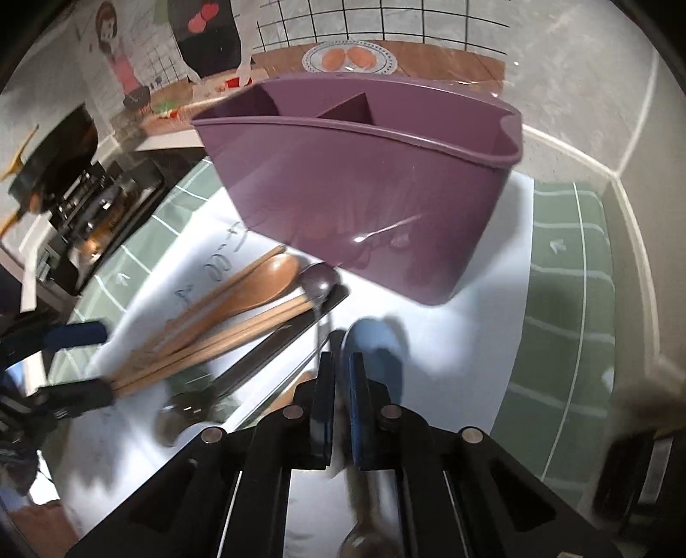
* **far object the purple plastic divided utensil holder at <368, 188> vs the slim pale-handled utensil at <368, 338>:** slim pale-handled utensil
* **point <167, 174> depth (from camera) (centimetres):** 30.0
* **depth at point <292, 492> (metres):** 0.113
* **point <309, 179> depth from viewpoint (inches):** 4.7
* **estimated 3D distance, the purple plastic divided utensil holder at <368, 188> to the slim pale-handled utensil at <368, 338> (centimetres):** 8.2
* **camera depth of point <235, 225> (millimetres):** 214
